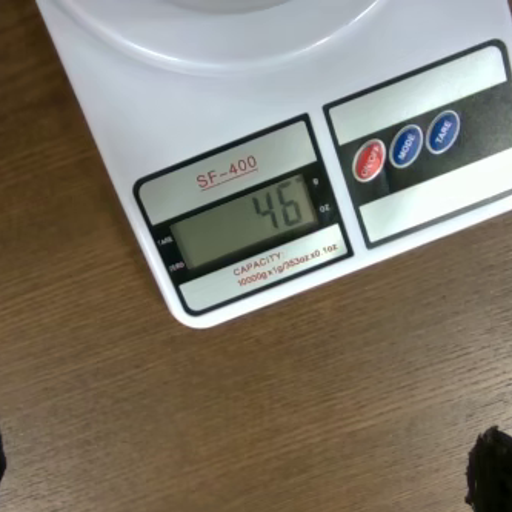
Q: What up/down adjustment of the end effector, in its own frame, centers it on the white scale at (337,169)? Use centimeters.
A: Up by 2.7 cm.
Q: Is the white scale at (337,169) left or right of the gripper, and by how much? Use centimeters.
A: Right by 3.4 cm.
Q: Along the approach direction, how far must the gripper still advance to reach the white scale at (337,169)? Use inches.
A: Approx. 4.4 in.
